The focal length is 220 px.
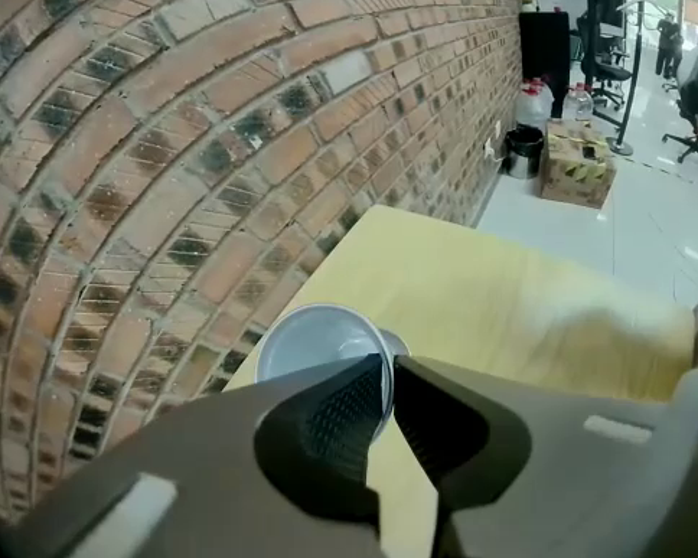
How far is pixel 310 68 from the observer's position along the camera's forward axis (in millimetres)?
250

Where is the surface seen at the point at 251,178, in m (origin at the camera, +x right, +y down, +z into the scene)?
(-0.142, -0.139, 0.283)

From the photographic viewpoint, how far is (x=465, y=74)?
19.87 inches

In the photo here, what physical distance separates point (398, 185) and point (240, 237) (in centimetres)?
39.3

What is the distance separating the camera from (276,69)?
223 millimetres

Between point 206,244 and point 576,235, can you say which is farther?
point 576,235

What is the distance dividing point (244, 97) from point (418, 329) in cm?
39.1

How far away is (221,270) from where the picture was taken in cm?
31.0

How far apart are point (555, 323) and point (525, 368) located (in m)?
0.07

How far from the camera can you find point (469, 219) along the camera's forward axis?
39.38 inches

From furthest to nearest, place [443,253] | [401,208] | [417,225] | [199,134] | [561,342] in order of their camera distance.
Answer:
[401,208] > [417,225] > [443,253] > [199,134] > [561,342]

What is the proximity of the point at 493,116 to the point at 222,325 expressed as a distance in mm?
1425

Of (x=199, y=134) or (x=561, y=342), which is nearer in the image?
(x=561, y=342)

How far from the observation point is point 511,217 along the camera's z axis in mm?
1037

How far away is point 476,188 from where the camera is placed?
933 millimetres

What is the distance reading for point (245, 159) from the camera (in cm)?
26.6

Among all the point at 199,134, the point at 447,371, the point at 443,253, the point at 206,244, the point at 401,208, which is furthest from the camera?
the point at 401,208

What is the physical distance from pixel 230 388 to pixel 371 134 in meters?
0.56

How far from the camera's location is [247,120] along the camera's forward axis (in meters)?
0.24

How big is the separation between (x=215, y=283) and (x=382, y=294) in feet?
0.83

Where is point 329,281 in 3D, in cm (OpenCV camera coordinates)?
(-3.6, 0.5, 39.9)

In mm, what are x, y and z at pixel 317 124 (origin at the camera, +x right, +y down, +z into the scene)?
(-59, -250, 307)
